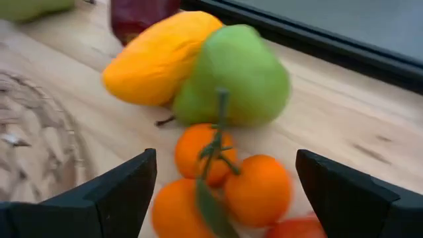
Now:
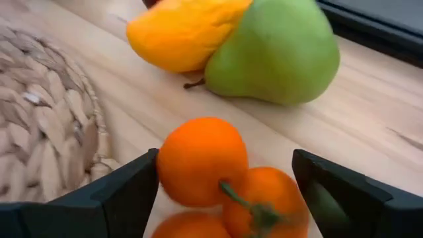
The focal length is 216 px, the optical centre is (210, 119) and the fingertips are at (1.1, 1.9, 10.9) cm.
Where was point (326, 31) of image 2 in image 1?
[273, 62]
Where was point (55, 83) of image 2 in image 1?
[33, 122]
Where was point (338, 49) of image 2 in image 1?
[286, 75]
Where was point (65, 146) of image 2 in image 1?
[44, 184]
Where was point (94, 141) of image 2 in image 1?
[71, 176]
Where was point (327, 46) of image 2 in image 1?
[276, 75]
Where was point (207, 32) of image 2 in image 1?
[177, 67]
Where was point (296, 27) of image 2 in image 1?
[245, 63]
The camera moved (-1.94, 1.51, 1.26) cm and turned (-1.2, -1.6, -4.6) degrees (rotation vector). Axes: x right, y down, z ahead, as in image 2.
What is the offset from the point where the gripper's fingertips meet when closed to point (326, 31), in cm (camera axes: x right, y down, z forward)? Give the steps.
In image 1: (273, 62)
Lens distortion: small
With the camera's turn undone = (273, 62) rotated by (1.2, 1.6, 4.6) degrees = (285, 62)
Parallax in x = 285 - 326 = -41 px
Pixels from centre = 285 - 210 = 75 px
Depth = (focal length * move right - pixels from centre * move ahead) / parallax = (216 * (-1.94) - 75 * 1.26) / (-41) = (-419.04 - 94.5) / (-41) = -513.54 / (-41) = 12.5 cm
Right of the camera = (x - centre x) * depth / focal length = (326 - 210) * 12.5 / 216 = 6.7 cm
Down from the camera = (y - centre y) * depth / focal length = (31 - 119) * 12.5 / 216 = -5.1 cm
Offset = (right, down, depth) - fingertips = (6.7, -5.1, 12.5) - (1.1, 1.9, 10.9) = (5.6, -7.0, 1.6) cm
Would the fingertips close on that exact spot? no
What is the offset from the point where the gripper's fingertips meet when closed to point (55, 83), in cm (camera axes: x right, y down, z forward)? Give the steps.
In image 1: (33, 122)
Lens distortion: small
With the camera's turn undone = (33, 122) rotated by (1.2, 1.6, 4.6) degrees = (43, 104)
Parallax in y = 104 - 83 = 21 px
Pixels from centre = 104 - 119 = -15 px
Depth = (focal length * move down - pixels from centre * move ahead) / parallax = (216 * 1.51 - (-15) * 1.26) / 21 = (326.16 - (-18.9)) / 21 = 345.06 / 21 = 16.4 cm
Right of the camera = (x - centre x) * depth / focal length = (55 - 210) * 16.4 / 216 = -11.8 cm
Down from the camera = (y - centre y) * depth / focal length = (83 - 119) * 16.4 / 216 = -2.7 cm
Offset = (right, down, depth) - fingertips = (-11.8, -2.7, 16.4) - (1.1, 1.9, 10.9) = (-12.9, -4.6, 5.5) cm
Would the fingertips close on that exact spot? no
